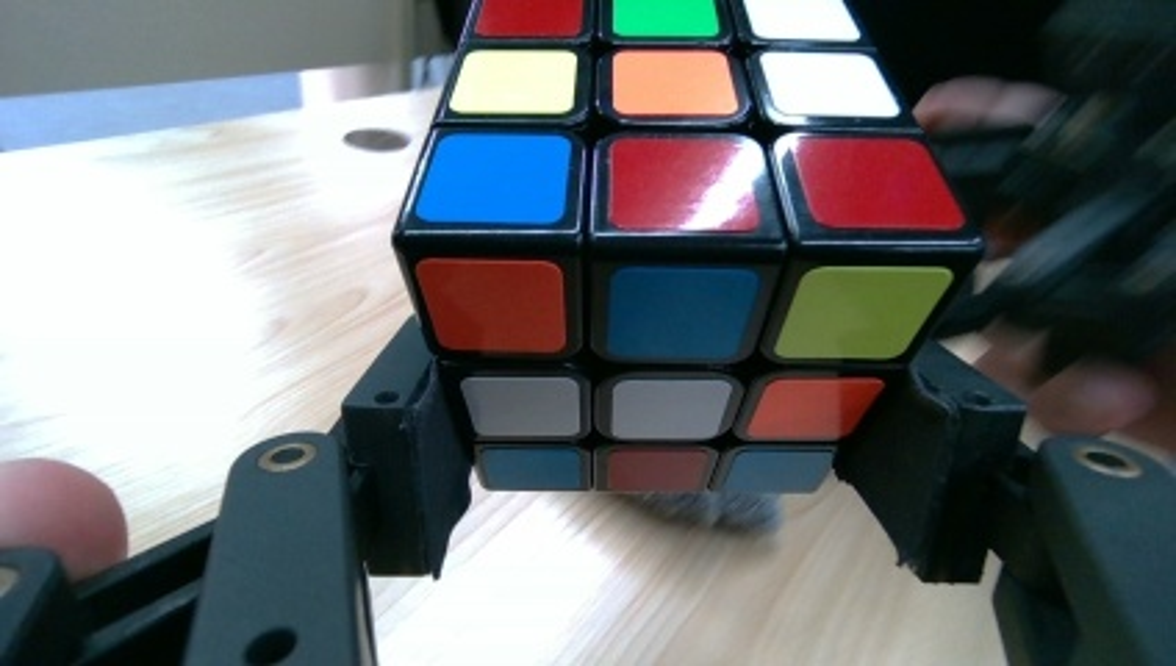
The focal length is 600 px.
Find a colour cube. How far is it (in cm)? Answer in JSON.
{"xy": [689, 240], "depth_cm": 6.3}
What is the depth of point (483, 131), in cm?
7.2
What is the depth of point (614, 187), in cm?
6.7
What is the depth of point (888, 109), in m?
0.073
